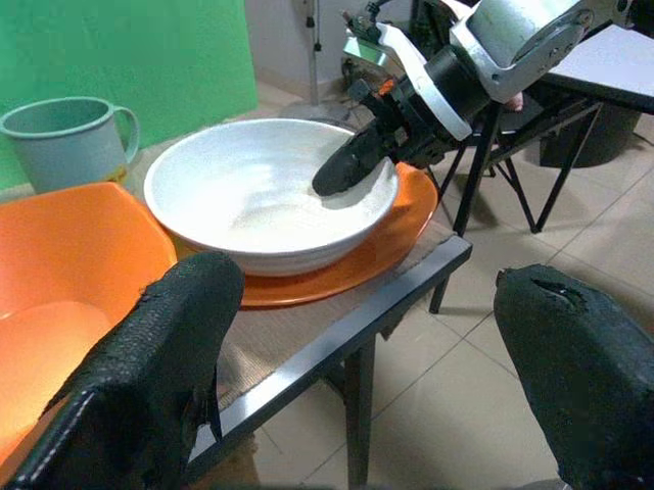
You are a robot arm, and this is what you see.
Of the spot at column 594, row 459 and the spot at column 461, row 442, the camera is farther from the spot at column 461, row 442.
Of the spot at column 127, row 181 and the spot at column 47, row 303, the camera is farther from the spot at column 127, row 181.
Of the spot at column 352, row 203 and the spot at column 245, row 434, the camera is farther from the spot at column 352, row 203.
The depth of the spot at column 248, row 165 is 0.349 m.
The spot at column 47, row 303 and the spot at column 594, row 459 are 0.308 m apart.
